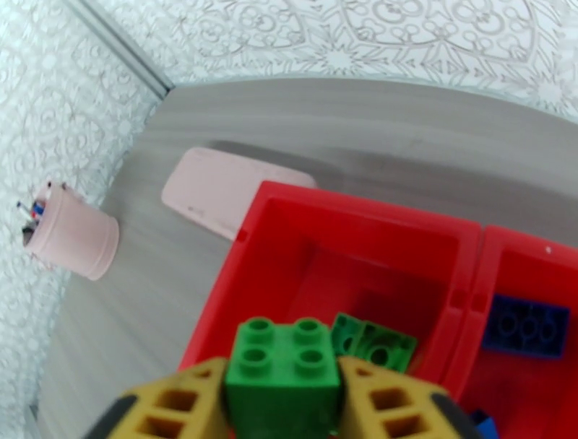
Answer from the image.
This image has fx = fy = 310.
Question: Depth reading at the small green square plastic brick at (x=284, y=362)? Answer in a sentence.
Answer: It's 7.9 cm away.

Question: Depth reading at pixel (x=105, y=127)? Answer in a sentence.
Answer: It's 43.9 cm away.

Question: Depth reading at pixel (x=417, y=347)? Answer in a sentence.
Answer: It's 16.4 cm away.

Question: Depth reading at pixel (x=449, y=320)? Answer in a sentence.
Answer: It's 10.1 cm away.

